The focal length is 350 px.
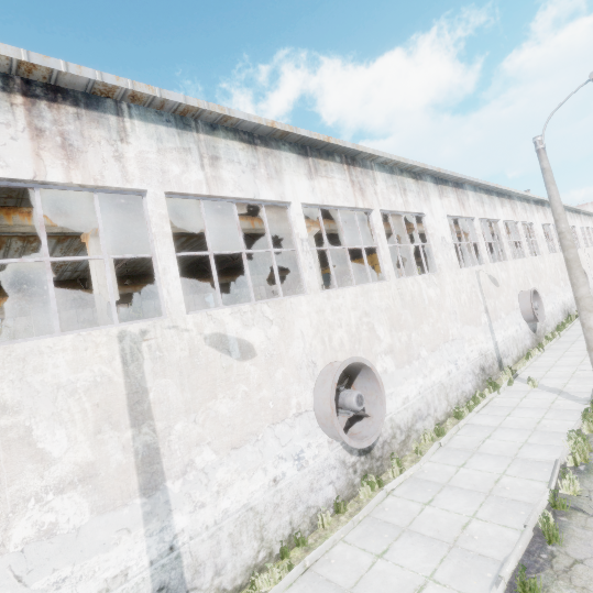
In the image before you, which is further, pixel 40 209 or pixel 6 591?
pixel 40 209

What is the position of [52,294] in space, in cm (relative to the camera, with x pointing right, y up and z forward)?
(-406, 4, 562)

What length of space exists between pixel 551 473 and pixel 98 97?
12.8 meters

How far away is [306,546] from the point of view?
25.7 feet

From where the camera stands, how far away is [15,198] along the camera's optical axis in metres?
10.0

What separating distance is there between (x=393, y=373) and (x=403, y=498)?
3.65 metres

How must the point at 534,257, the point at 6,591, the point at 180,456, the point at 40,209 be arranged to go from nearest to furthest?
the point at 6,591 → the point at 40,209 → the point at 180,456 → the point at 534,257

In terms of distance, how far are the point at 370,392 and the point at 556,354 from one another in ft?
49.2

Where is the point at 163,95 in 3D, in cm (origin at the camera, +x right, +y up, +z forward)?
(-278, 420, 703)

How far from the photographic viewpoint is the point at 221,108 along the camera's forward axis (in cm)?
805

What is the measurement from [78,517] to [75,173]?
565 cm

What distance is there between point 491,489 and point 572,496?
4.95 feet

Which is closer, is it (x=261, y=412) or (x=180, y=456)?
(x=180, y=456)

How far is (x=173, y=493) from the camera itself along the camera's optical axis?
6.30m

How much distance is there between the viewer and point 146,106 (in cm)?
717

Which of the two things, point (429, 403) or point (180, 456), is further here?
point (429, 403)

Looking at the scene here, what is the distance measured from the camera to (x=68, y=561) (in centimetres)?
513

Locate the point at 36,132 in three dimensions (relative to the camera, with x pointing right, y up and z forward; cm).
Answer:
(-446, 282, 570)

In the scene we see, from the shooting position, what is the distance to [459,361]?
49.0ft

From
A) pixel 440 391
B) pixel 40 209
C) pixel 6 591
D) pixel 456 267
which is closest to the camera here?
pixel 6 591

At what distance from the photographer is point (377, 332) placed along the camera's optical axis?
37.5ft

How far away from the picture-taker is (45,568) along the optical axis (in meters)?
4.94

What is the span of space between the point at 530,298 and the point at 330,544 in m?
19.4
